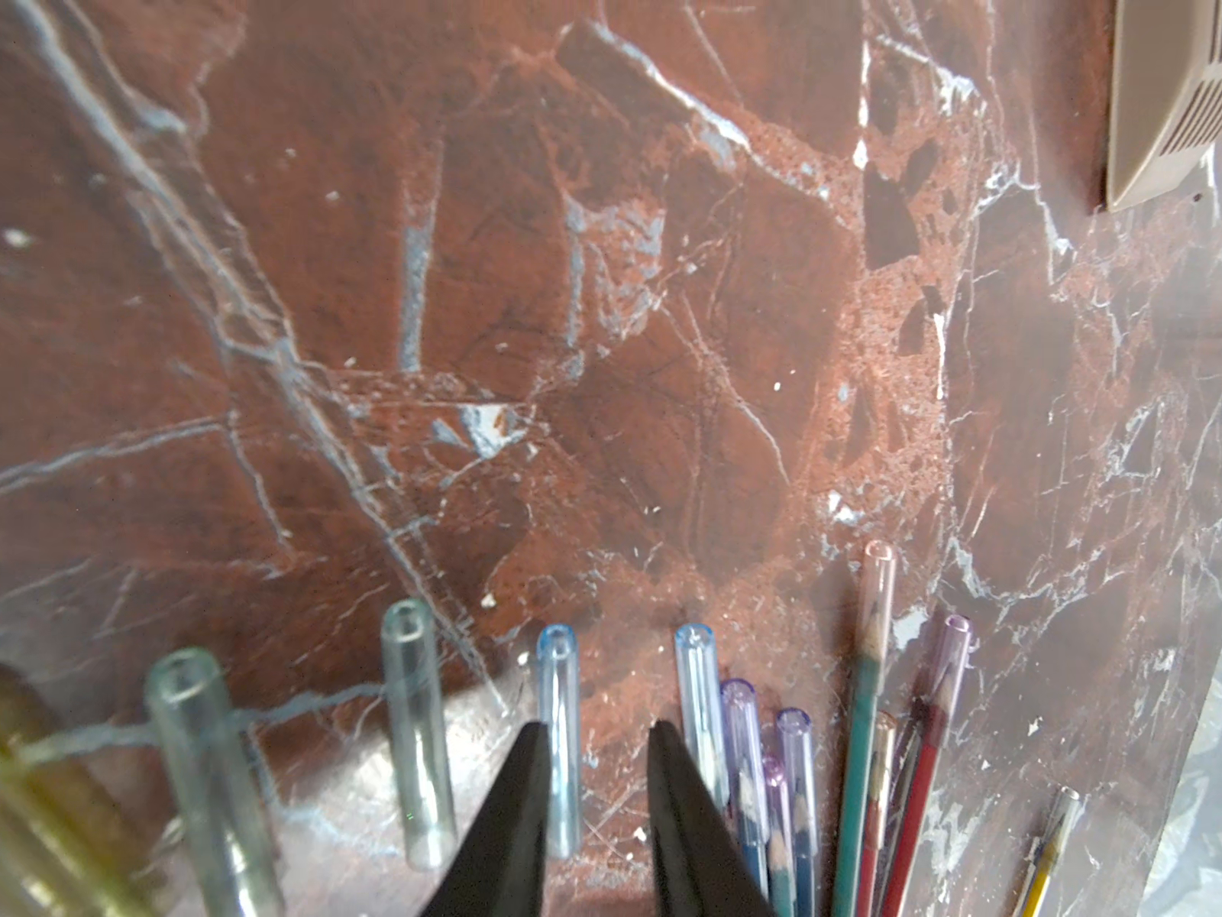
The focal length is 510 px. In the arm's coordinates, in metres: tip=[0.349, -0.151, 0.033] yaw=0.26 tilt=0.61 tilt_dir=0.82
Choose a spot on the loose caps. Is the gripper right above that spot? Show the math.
Loose caps: pixel (415, 738)
Where the gripper would land: (552, 693)
Offset right in the picture: about -0.028 m
Offset up in the picture: about -0.001 m
Picture right, in the arm's axes = (cos(yaw), sin(yaw)) = (cos(0.26), sin(0.26)) = (0.966, 0.257)
Picture up, in the arm's axes = (-sin(yaw), cos(yaw)) = (-0.257, 0.966)
Move = offset right * picture right + offset up * picture up = -0.028 * (0.966, 0.257) + (-0.001) * (-0.257, 0.966) = (-0.027, -0.008) m
Target = tip + move = (0.349, -0.151) + (-0.027, -0.008) = (0.322, -0.159) m
Distance to move = sqrt((-0.027)^2 + (-0.008)^2) = 0.028 m
Lined up (within 0.02 m)? 0.028 >= 0.02, so no
